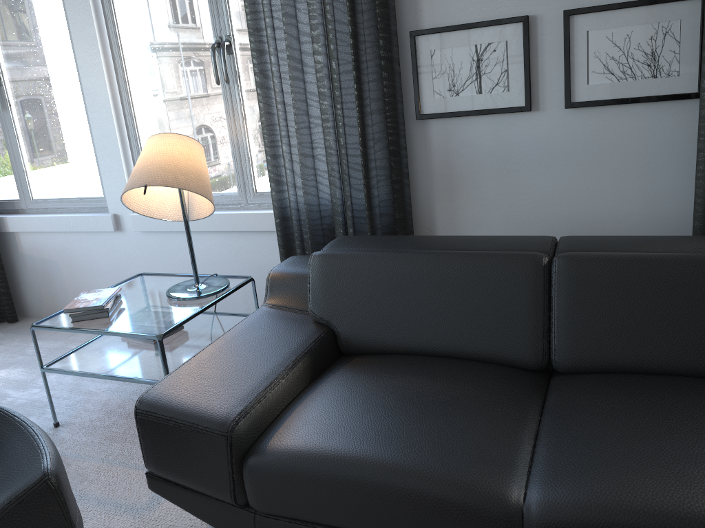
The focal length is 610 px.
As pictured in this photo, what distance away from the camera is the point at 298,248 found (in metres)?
2.60

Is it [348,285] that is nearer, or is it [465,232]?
[348,285]

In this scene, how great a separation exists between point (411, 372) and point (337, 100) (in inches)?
44.4

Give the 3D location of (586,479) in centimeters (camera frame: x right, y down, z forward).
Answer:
(45, 46, 116)

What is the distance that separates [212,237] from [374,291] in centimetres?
130

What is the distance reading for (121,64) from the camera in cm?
285

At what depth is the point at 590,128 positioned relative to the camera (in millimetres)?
2133

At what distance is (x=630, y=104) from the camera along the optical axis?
2.06 meters

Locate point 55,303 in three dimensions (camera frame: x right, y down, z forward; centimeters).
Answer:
(-167, 36, 343)

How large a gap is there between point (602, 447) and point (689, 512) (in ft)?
0.70

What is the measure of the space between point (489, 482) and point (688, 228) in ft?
4.47

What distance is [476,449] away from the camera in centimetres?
129

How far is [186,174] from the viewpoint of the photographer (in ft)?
6.79

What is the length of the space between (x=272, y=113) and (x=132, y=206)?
0.67 meters

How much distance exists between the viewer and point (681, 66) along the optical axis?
1966 millimetres

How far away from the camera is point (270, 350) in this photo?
1.74 metres

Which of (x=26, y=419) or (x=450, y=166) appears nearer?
(x=26, y=419)

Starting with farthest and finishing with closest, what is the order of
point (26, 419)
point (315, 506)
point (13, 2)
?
point (13, 2) > point (26, 419) > point (315, 506)

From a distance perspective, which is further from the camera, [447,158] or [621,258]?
[447,158]

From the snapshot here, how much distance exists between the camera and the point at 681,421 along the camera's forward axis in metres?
1.29

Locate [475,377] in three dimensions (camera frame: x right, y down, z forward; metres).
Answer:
(0.32, 0.36, 1.60)

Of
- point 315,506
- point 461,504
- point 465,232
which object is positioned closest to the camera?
point 461,504

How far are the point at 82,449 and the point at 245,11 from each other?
172 centimetres
